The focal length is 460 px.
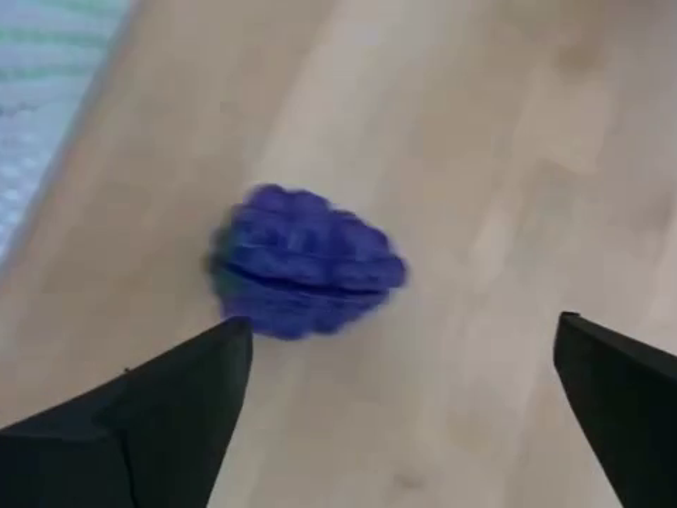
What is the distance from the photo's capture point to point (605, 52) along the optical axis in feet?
0.707

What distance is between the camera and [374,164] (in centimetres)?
18.6

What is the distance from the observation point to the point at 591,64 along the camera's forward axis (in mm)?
213

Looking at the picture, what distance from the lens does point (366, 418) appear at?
0.562 feet

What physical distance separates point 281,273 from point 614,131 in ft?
0.582

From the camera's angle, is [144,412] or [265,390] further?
[265,390]

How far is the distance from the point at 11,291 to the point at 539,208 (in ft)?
0.673

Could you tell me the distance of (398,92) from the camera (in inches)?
7.56

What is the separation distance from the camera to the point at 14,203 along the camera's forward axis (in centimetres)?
15.3

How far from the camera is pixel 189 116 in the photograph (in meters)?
0.174

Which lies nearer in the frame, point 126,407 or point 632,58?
point 126,407

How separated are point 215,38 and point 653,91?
0.209m

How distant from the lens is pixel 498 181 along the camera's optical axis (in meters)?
0.195

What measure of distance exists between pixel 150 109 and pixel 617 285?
209mm

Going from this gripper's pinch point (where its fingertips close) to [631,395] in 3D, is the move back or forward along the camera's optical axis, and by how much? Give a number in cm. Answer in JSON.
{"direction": "back", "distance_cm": 3.2}

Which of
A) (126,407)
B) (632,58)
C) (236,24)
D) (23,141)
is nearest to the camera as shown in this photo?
(126,407)

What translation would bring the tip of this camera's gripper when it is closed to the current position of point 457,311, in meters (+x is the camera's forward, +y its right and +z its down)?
(0.075, 0.034, 0.005)

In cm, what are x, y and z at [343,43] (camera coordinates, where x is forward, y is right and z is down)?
(19.0, 0.2, -8.8)

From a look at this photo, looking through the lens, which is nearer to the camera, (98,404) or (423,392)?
(98,404)

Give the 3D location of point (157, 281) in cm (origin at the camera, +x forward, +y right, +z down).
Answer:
(16.4, -6.4, 1.0)

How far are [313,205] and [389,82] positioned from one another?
7.4 cm

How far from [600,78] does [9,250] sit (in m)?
0.257

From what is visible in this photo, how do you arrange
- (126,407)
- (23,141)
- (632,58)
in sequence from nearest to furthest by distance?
(126,407)
(23,141)
(632,58)

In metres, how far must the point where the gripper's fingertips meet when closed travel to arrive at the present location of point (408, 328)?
0.072

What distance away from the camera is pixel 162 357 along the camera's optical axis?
0.268ft

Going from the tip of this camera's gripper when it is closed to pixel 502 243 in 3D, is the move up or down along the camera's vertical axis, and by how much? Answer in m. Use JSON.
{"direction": "up", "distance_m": 0.023}

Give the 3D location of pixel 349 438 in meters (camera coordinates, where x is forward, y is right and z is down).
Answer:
(0.169, 0.004, 0.069)
